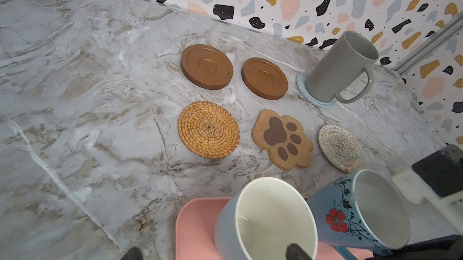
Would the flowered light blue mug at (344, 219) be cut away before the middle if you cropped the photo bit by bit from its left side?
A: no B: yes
A

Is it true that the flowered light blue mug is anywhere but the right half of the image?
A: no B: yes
A

